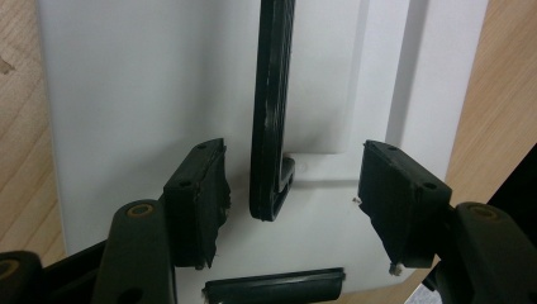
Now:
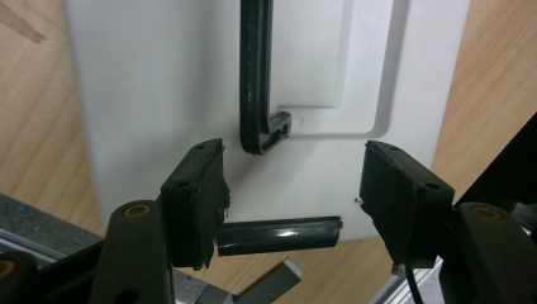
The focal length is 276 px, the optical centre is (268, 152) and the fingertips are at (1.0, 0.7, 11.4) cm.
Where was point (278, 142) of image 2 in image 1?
[285, 197]
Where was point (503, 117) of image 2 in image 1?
[498, 158]
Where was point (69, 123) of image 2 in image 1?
[38, 164]
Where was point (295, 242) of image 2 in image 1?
[294, 297]
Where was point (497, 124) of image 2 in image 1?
[492, 165]
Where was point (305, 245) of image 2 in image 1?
[305, 299]
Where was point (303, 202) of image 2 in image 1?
[302, 254]
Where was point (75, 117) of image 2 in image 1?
[47, 157]
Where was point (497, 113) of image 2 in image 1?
[492, 154]
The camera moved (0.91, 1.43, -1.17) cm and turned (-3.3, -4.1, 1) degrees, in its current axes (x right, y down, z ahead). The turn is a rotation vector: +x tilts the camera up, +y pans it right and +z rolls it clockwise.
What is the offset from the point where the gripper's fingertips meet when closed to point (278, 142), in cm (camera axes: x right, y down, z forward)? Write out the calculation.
Same point in image 1: (285, 197)
Lens distortion: small
With the camera's turn undone = (285, 197) rotated by (3.3, 4.1, -1) degrees = (305, 181)
Shift in y = 181 - 142 = 39 px
Pixels from centre = 181 - 152 = 29 px
Depth = (focal length · move down - pixels from centre · move ahead) / shift = (276 · 1.43 - 29 · (-1.17)) / 39 = (394.68 - (-33.93)) / 39 = 428.61 / 39 = 11.0 cm
Right of the camera = (x - centre x) · depth / focal length = (278 - 268) · 11.0 / 276 = 0.4 cm
Down from the camera = (y - centre y) · depth / focal length = (142 - 152) · 11.0 / 276 = -0.4 cm
Offset = (right, down, depth) - fingertips = (0.4, -0.4, 11.0) - (1.0, 0.7, 11.4) = (-0.6, -1.1, -0.4) cm
Is that point where the fingertips would close? maybe
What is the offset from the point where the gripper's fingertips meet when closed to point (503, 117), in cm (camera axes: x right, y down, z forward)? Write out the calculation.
Same point in image 1: (498, 158)
Lens distortion: small
With the camera's turn undone = (498, 158) rotated by (3.3, 4.1, -1) degrees = (534, 137)
Shift in x = 534 - 503 = 31 px
Pixels from centre = 534 - 268 = 266 px
Depth = (focal length · move right - pixels from centre · move ahead) / shift = (276 · 0.91 - 266 · (-1.17)) / 31 = (251.16 - (-311.22)) / 31 = 562.38 / 31 = 18.1 cm
Right of the camera ≈ 15.6 cm
Down from the camera ≈ -2.3 cm
Offset = (right, down, depth) - fingertips = (15.6, -2.3, 18.1) - (1.0, 0.7, 11.4) = (14.6, -3.0, 6.7) cm
Is that point where the fingertips would close? no
